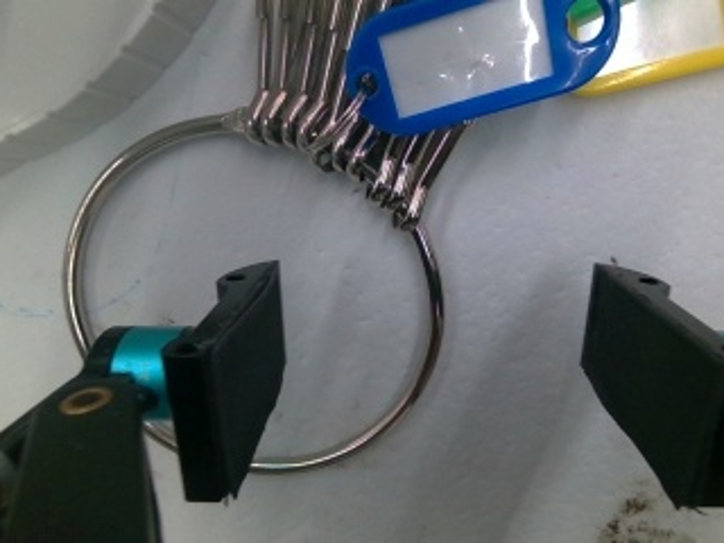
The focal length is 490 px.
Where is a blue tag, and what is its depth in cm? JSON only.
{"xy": [451, 59], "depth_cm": 8.5}
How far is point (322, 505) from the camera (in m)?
0.12
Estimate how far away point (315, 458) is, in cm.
12.2
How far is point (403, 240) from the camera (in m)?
0.11
